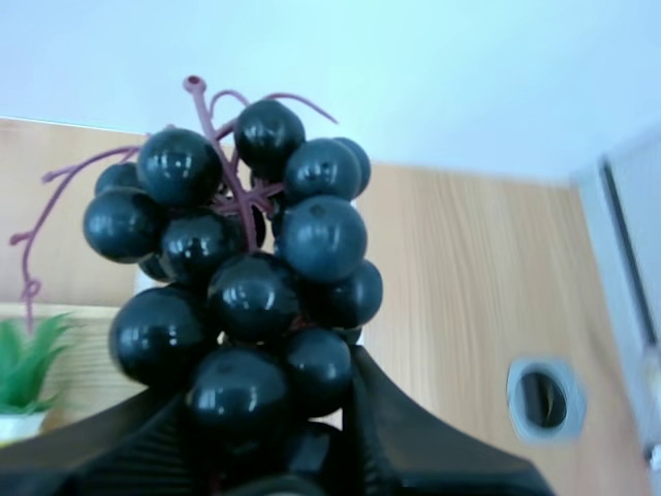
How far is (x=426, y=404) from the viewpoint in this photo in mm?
324

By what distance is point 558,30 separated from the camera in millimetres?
247

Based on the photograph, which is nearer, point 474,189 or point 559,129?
point 559,129

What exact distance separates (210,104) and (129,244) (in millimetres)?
225

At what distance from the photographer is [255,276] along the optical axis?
0.09 m

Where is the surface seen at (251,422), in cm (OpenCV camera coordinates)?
(-1.6, 3.4, 8.0)

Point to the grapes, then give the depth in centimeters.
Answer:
[249, 300], 9.0 centimeters

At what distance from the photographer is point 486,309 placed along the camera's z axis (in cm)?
36.6

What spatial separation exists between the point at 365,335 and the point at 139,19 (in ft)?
0.87

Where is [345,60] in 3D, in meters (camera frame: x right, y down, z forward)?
(0.008, -0.128, 0.265)

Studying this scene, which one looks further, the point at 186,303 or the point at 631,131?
the point at 631,131

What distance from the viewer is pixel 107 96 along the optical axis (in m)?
0.29

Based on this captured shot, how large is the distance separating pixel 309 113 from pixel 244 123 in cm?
22.4

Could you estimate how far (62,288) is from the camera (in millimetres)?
286

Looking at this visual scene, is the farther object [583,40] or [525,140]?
[525,140]

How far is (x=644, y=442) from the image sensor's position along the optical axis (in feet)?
1.18

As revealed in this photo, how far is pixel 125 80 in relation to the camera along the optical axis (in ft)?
0.90

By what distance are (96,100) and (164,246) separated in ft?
0.85
